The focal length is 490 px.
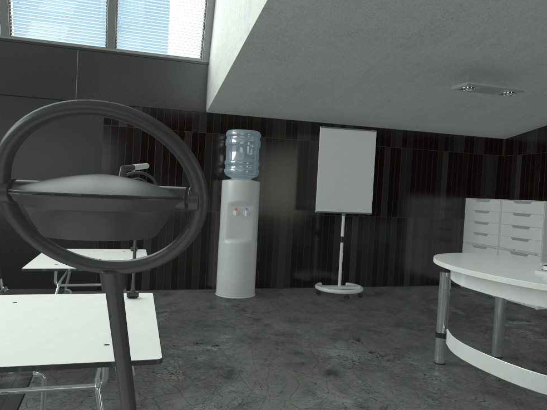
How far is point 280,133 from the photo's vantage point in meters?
5.73

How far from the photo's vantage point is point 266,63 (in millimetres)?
4163

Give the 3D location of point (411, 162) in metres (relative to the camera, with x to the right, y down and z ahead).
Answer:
(1.75, -0.54, 6.23)

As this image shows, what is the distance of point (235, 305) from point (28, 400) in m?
2.47

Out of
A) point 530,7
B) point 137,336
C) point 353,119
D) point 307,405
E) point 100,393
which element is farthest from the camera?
point 353,119

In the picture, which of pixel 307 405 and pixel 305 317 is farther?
pixel 305 317

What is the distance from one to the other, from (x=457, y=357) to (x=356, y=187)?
2.43 m

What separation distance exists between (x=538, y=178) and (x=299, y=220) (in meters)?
3.01

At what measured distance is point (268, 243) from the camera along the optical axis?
575cm

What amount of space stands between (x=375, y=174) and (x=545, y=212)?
1.89 m

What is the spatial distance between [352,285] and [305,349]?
2.27m

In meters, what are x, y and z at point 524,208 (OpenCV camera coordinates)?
(2.79, 0.04, 5.47)

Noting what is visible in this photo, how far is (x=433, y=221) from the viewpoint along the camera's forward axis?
20.8ft

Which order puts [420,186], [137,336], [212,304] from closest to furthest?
[137,336], [212,304], [420,186]

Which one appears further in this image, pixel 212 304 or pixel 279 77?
pixel 212 304

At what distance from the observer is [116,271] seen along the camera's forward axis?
15.2 inches

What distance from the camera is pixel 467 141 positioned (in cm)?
646

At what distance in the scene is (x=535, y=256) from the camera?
5305mm

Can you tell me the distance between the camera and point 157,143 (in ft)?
17.5

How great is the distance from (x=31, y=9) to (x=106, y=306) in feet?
13.7

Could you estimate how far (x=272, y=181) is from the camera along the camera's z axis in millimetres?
5723

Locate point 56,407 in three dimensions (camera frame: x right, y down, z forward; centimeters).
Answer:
(-111, 104, 253)
